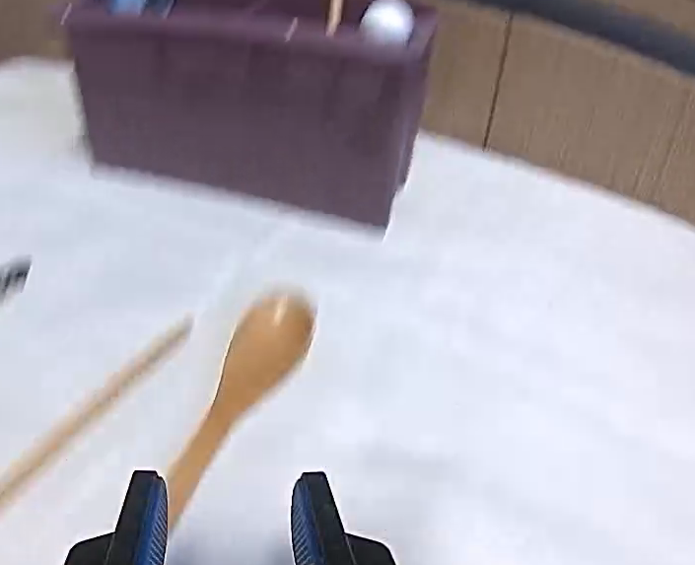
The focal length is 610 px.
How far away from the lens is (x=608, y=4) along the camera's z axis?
30.3cm

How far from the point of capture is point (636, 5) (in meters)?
0.295

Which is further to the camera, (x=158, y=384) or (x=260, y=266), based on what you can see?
(x=260, y=266)

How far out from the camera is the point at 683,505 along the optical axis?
206 millimetres

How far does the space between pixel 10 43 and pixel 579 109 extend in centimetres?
49.1

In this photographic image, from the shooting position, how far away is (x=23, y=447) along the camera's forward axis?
0.194 metres

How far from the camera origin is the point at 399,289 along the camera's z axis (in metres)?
0.277

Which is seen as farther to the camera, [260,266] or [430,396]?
[260,266]

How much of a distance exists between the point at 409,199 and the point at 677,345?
0.163 meters

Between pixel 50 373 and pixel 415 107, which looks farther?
pixel 415 107

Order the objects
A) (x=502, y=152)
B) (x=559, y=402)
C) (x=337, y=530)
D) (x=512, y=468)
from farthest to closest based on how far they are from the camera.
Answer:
1. (x=502, y=152)
2. (x=559, y=402)
3. (x=512, y=468)
4. (x=337, y=530)

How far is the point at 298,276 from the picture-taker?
277 mm

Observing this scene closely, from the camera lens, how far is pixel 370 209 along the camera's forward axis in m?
0.300

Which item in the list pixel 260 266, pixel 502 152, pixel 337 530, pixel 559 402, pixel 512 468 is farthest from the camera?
pixel 502 152

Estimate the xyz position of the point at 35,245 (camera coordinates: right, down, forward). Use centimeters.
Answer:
(-15.5, -2.1, 27.7)

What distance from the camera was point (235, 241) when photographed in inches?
11.49

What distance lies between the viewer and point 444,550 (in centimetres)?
18.7

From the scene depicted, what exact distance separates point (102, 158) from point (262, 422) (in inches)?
7.83

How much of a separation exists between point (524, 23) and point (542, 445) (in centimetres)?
24.4

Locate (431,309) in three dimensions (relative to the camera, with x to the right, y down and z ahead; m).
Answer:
(0.038, 0.011, 0.270)

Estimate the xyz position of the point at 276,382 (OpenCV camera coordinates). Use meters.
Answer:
(-0.027, 0.038, 0.230)

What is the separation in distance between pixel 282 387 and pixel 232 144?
132 millimetres

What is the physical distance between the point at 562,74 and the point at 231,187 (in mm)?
210
